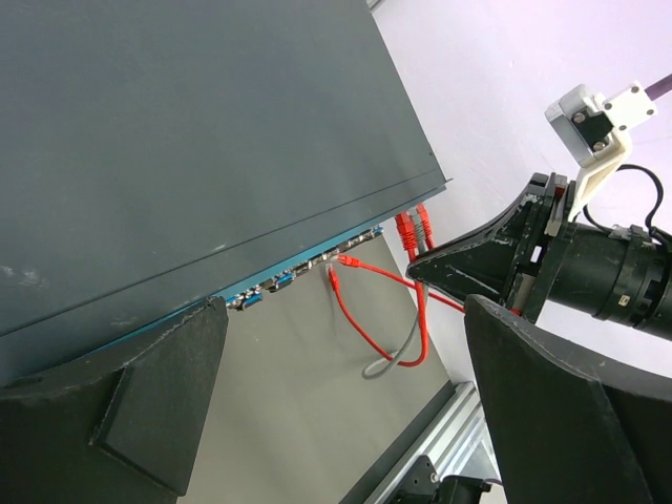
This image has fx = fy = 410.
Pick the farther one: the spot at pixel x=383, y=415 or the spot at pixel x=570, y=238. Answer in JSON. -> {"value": "spot at pixel x=383, y=415"}
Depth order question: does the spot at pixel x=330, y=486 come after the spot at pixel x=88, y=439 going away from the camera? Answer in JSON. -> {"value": true}
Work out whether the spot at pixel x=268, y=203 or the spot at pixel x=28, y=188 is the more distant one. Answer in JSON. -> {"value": "spot at pixel x=268, y=203"}
